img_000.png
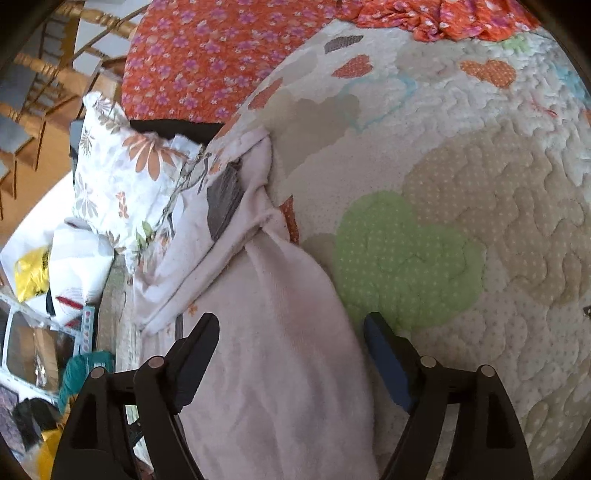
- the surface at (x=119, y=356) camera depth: 487 mm
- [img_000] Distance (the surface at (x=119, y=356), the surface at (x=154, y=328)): 404 mm
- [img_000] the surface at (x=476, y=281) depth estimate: 80 mm
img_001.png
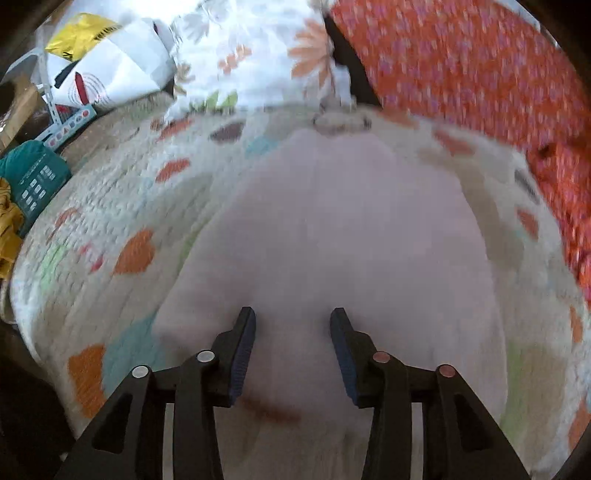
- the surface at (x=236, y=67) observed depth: 330 mm
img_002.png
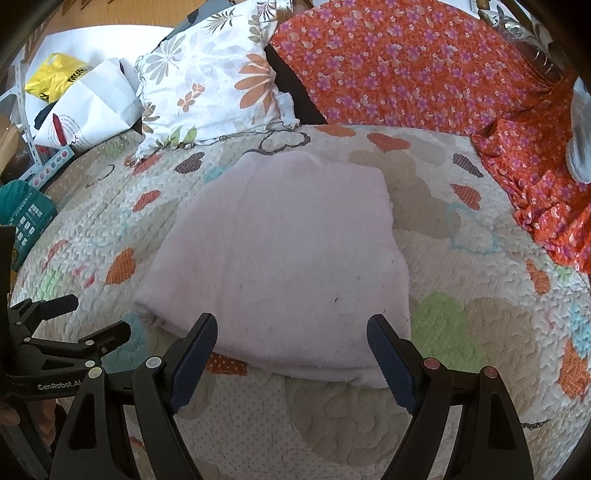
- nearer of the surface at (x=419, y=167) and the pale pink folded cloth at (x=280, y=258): the pale pink folded cloth at (x=280, y=258)
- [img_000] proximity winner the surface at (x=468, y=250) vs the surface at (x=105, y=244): the surface at (x=468, y=250)
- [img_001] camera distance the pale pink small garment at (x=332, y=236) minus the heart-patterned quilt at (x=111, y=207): -110 mm
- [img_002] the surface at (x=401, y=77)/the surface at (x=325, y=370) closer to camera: the surface at (x=325, y=370)
